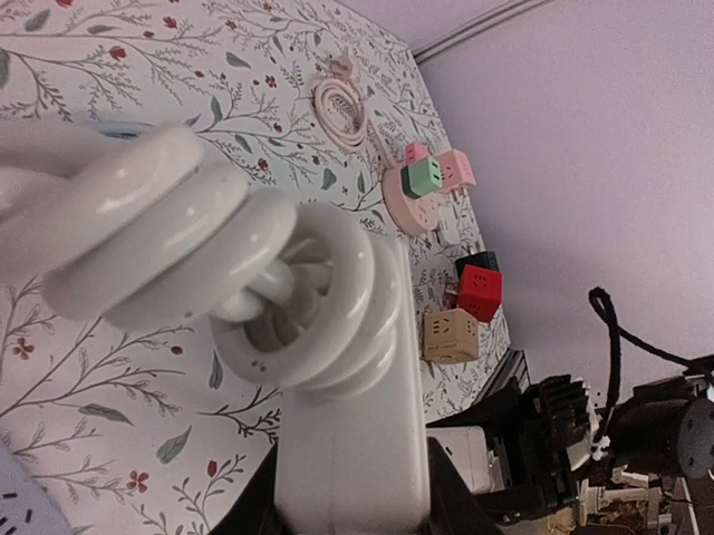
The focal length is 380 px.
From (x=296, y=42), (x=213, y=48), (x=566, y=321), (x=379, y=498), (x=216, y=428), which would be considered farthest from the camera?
(x=566, y=321)

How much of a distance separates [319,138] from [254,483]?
1.274 ft

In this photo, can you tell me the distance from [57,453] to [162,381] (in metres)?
0.084

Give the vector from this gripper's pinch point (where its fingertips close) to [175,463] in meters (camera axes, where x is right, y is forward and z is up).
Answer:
(-0.114, 0.109, -0.076)

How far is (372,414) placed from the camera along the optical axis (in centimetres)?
6.9

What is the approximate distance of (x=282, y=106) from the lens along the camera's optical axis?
0.375 m

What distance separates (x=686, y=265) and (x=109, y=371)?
0.882m

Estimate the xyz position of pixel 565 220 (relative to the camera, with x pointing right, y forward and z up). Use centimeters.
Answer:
(43.4, 69.7, 8.6)

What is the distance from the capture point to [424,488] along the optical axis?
62mm

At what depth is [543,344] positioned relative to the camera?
29.75 inches

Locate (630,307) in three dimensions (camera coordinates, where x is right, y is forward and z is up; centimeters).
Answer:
(56.6, 63.3, -9.2)

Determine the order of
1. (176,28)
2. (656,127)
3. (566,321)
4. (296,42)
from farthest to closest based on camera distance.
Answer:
1. (566,321)
2. (656,127)
3. (296,42)
4. (176,28)

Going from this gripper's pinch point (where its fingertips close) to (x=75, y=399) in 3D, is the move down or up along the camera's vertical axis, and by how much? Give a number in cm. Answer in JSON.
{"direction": "down", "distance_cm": 2.6}

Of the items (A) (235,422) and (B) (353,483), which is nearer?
(B) (353,483)

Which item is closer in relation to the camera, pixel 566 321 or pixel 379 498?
pixel 379 498

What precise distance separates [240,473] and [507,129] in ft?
2.575

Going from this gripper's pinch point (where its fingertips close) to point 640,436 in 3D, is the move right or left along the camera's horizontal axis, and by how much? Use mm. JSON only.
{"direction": "right", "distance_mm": 207}

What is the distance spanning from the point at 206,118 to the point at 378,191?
24.5 centimetres

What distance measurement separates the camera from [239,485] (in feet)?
0.757

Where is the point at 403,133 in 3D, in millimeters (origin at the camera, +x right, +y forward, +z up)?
(81, 593, 210)

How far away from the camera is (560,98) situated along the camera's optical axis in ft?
2.168

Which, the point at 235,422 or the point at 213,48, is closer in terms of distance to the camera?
the point at 235,422

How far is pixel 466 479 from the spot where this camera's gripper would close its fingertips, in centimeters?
17.9

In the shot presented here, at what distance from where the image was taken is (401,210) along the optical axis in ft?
1.552

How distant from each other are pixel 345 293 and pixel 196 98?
0.302 metres

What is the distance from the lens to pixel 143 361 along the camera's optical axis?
20.8 centimetres

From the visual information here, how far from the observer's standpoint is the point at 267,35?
384mm
